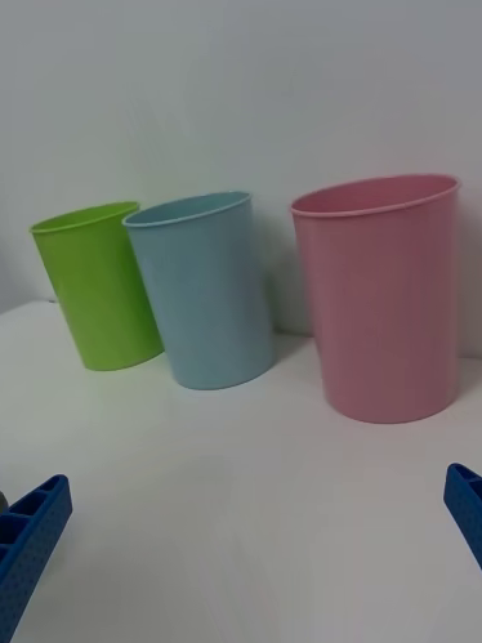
The camera sees the spot at column 245, row 295 at a depth of 62.3 centimetres.
The 3D distance between the spot at column 304, row 432 and the spot at column 129, row 276 comes to 35.3 centimetres.
As for the spot at column 129, row 276 and the spot at column 251, row 28, the farther away is the spot at column 129, row 276.
Between the spot at column 304, row 432 and the spot at column 245, row 160, the one lying at greater depth is the spot at column 245, row 160.
The estimated distance from the spot at column 187, row 188 to the spot at column 251, row 28 is 23.8 centimetres.
The camera's distance to the spot at column 141, row 124 comes out to 77.4 centimetres.
The spot at column 187, row 188 has a depth from the camera of 76.9 centimetres.
